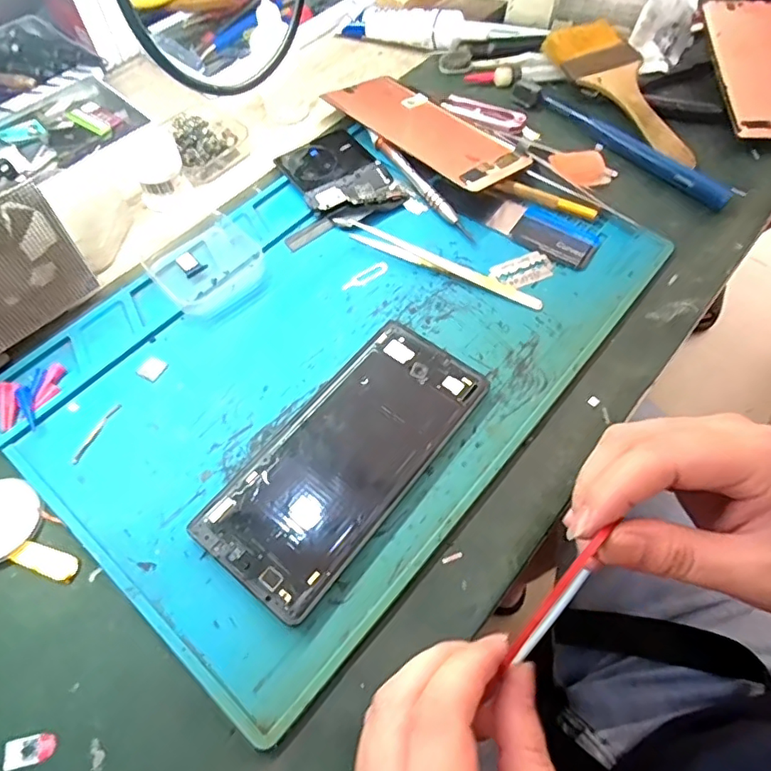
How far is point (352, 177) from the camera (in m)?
0.390
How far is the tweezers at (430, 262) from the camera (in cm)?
35.2
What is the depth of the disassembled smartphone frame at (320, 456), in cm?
28.6
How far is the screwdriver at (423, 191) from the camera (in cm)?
38.6
